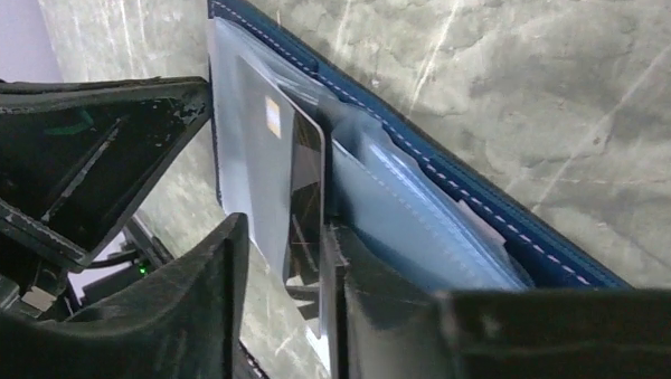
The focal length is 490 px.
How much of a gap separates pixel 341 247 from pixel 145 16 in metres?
0.19

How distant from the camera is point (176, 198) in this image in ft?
1.06

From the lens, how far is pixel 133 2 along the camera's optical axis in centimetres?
24.8

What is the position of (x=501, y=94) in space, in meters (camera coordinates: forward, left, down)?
(0.095, -0.032, -0.018)

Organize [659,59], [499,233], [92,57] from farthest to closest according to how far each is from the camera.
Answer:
[92,57] → [499,233] → [659,59]

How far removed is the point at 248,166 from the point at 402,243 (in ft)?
0.25

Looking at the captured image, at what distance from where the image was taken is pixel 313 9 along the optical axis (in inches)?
5.15

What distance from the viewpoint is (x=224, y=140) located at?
189 mm

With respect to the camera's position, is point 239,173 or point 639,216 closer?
point 639,216

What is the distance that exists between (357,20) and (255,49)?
0.131ft

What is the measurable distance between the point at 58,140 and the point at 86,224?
3.4 centimetres

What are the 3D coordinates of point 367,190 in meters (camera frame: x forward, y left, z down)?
(0.121, -0.008, 0.000)

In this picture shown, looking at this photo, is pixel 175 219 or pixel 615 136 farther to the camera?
pixel 175 219

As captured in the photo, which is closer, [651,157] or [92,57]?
[651,157]

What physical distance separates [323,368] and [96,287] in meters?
0.26

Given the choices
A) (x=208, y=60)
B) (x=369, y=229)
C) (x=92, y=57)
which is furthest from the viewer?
(x=92, y=57)

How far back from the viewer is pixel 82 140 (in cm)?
17.2

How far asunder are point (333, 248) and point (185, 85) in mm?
106

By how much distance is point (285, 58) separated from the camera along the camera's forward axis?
0.14 m

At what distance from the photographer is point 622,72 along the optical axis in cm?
7.7

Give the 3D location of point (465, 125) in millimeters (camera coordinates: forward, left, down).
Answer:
(105, -28, -14)

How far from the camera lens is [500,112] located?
9.7 centimetres

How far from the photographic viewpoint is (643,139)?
78mm
